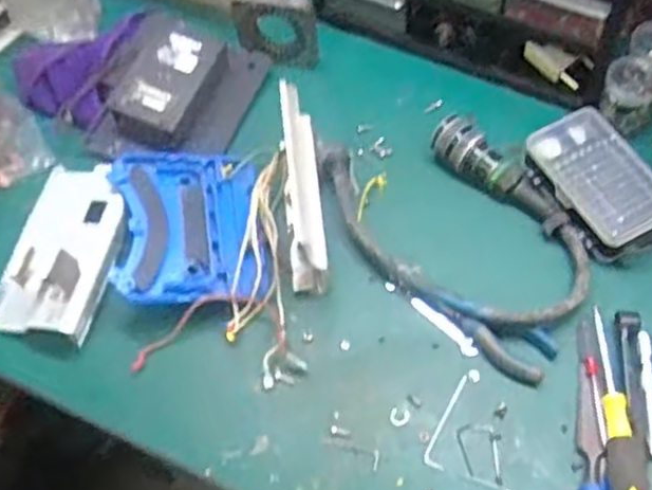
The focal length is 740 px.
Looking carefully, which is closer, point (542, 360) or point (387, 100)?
point (542, 360)

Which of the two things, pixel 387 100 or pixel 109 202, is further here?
pixel 387 100

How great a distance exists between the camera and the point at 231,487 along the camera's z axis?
2.212 ft

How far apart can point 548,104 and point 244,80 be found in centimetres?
36.0

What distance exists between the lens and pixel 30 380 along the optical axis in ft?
2.470

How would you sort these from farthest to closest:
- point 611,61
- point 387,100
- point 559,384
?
point 387,100 > point 611,61 > point 559,384

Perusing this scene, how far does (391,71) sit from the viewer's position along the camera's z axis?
0.892 m

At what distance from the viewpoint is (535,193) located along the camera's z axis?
2.589 ft

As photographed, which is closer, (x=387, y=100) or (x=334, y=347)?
(x=334, y=347)

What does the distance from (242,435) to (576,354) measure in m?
0.334

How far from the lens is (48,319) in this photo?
750 mm

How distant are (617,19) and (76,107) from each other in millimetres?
606

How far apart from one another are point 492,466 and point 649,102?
0.438m

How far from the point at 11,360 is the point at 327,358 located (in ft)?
1.014

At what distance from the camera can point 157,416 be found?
0.727m

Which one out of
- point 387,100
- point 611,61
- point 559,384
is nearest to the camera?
point 559,384

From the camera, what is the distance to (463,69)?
0.908m

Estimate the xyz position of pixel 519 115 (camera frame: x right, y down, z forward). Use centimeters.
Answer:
(23.0, -15.1, 87.0)

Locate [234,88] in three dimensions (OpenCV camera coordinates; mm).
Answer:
(-104, -181, 911)

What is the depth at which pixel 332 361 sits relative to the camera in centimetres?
73.0

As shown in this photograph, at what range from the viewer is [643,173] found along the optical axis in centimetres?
73.9

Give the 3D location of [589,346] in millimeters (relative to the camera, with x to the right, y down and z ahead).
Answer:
(261, 101, 703)

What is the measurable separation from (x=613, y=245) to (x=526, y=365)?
0.152m
